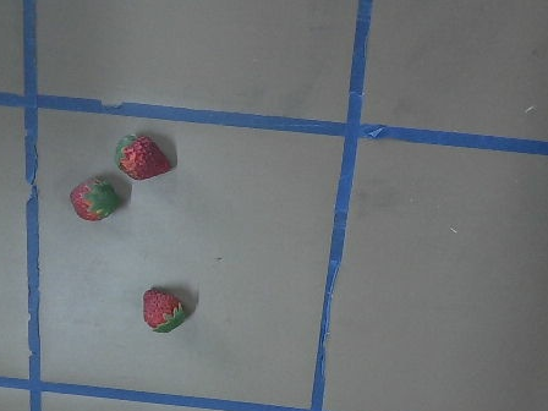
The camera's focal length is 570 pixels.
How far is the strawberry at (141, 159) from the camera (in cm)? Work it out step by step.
Physical span ≈ 3.4 cm
Endpoints: (121, 140), (156, 174)
Apparent span = √((156 - 121)² + (174 - 140)²) = 49 px
Distance from the camera = focal length × physical span / apparent span = 570 × 3.4 / 49 = 39.6 cm
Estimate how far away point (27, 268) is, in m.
0.463
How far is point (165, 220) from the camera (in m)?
0.448
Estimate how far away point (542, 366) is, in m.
0.463
